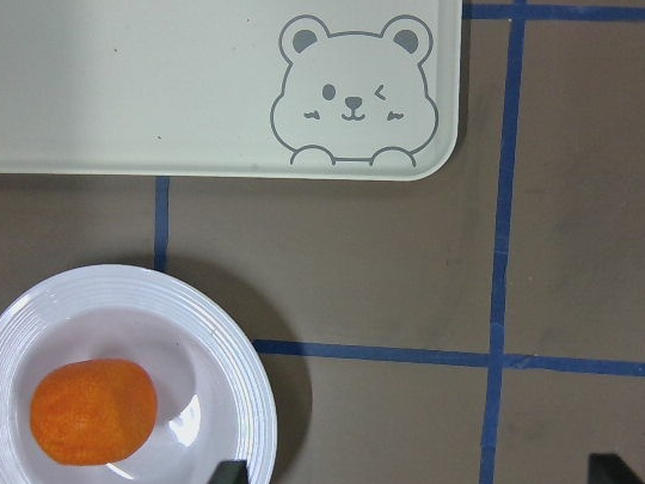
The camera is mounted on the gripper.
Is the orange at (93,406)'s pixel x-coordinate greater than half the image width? No.
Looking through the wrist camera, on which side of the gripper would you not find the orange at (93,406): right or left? Right.
